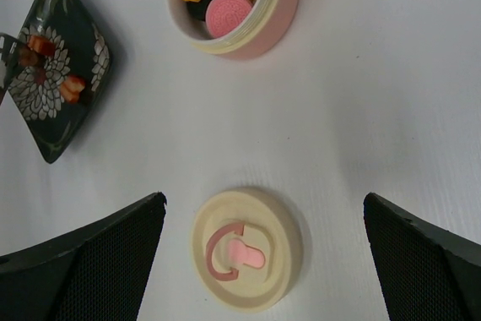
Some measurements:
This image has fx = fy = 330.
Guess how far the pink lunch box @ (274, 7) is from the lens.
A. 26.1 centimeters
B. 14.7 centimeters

A

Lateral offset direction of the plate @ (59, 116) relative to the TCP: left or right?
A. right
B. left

B

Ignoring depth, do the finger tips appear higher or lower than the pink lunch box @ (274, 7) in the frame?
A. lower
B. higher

A

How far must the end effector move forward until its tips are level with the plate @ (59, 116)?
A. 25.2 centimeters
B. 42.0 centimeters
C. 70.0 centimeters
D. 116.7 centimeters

A

